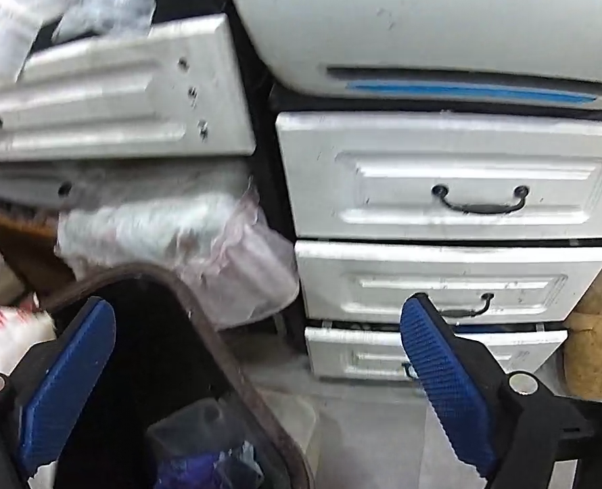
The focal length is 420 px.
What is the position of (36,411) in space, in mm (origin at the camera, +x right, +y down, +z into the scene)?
(-48, 33, 62)

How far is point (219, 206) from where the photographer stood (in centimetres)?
48.1

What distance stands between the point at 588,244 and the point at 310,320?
1.446ft

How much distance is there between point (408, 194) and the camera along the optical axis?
1.427ft

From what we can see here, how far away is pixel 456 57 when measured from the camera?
28.2 cm

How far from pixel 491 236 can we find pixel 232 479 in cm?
42.5

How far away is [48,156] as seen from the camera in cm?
46.2

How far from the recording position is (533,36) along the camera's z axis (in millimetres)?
248

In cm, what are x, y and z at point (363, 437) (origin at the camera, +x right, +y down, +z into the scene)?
(12.4, 37.0, 72.5)

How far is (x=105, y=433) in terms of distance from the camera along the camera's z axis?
1.499 feet

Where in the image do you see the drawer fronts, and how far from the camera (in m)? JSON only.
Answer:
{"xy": [460, 175], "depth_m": 0.403}

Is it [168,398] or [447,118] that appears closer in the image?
[447,118]

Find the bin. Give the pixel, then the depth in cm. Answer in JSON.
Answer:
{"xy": [258, 418], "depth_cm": 26.8}

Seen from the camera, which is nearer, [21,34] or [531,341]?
[21,34]

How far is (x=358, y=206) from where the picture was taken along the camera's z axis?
1.520 ft

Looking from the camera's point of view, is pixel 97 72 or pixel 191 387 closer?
pixel 97 72

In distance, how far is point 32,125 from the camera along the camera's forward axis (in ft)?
1.382

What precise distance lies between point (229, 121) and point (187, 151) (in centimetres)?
6.9

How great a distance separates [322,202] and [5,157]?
456mm
